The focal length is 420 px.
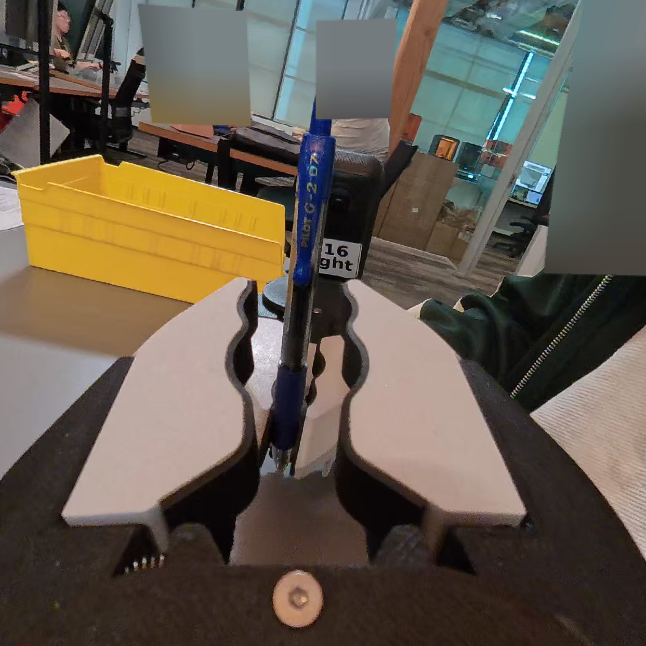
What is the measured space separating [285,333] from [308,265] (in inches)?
1.07

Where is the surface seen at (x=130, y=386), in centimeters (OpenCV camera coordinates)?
(-4.0, 1.3, 8.5)

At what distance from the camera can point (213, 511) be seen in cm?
7.0

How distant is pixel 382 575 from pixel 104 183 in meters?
0.677

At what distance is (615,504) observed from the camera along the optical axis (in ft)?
0.819

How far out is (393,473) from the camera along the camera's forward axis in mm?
70

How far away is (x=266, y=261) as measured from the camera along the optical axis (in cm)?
46.1

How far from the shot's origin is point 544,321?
0.379m

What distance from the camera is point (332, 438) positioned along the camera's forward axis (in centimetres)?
16.9

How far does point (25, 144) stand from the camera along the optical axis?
2.735 metres

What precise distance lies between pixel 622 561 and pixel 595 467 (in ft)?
0.808

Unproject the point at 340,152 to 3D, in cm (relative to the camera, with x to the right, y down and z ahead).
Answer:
(0.9, -9.6, 23.3)

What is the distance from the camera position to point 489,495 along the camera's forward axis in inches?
2.66

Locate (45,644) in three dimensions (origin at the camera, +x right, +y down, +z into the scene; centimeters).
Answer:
(-3.1, 3.5, 4.6)

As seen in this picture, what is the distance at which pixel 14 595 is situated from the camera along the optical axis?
0.053 meters

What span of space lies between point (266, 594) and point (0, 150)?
3.655 meters
